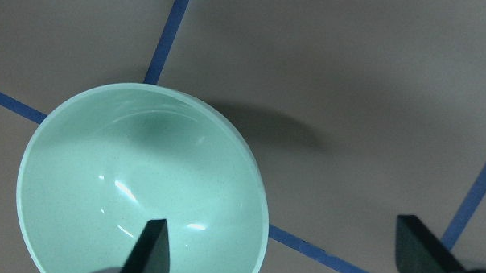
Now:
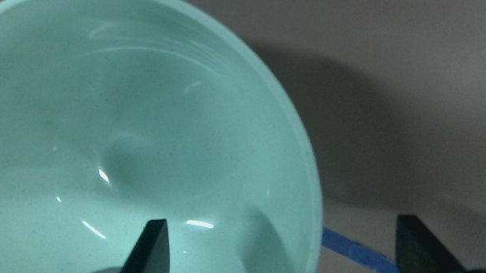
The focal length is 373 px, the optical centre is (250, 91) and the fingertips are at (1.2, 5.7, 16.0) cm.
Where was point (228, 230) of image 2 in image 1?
[215, 231]
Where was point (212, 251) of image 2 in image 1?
[204, 245]
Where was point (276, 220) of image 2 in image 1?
[247, 225]
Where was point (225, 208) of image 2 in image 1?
[213, 216]
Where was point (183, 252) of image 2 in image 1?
[184, 245]
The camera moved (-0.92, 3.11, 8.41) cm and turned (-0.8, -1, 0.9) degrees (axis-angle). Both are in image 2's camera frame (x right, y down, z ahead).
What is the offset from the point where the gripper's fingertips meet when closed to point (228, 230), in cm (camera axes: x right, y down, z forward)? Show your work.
Same point in image 1: (215, 231)
Lens distortion: small
With the camera's turn undone = (215, 231) rotated by (0.8, 1, -0.9) degrees = (224, 225)
Parallax in y = 225 - 230 = -5 px, too small to triangulate
Estimated depth: about 18.0 cm
Right of the camera = (x - centre x) * depth / focal length = (228 - 250) * 18.0 / 373 = -1.1 cm
Down from the camera = (y - centre y) * depth / focal length = (230 - 91) * 18.0 / 373 = 6.7 cm
From the fingertips = (right, down, depth) - fingertips = (-1.1, 6.7, 18.0) - (1.2, 5.7, 16.0) = (-2.3, 1.0, 2.0) cm
Between the fingers? no
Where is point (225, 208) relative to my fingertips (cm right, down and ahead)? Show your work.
Same point in image 1: (213, 216)
Lens distortion: small
With the camera's turn undone = (213, 216) rotated by (0.8, 1, -0.9) degrees = (222, 211)
Parallax in x = 222 - 225 = -3 px, too small to triangulate
Estimated depth: about 18.2 cm
Right of the camera = (x - centre x) * depth / focal length = (225 - 250) * 18.2 / 373 = -1.2 cm
Down from the camera = (y - centre y) * depth / focal length = (208 - 91) * 18.2 / 373 = 5.7 cm
From the fingertips = (right, down, depth) - fingertips = (-1.2, 5.7, 18.2) - (1.2, 5.7, 16.0) = (-2.4, 0.0, 2.2) cm
Between the fingers? no
